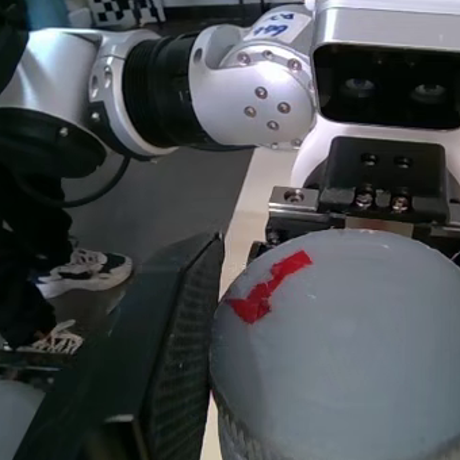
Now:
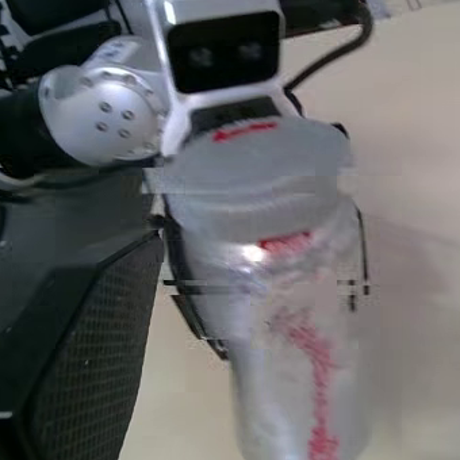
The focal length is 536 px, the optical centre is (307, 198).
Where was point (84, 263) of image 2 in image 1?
on the gripper
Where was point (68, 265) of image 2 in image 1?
on the gripper
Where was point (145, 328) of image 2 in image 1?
on the gripper
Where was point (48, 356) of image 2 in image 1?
on the gripper
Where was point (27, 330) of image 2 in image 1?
on the gripper
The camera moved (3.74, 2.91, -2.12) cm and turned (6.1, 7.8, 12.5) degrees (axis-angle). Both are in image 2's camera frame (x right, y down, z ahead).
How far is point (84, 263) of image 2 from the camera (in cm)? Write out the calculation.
Same point in image 1: it moves with the camera, so can't triangulate
Depth by eye ≈ 7.7 cm
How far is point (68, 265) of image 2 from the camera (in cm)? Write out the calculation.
Same point in image 1: it moves with the camera, so can't triangulate
Depth by eye ≈ 7.6 cm
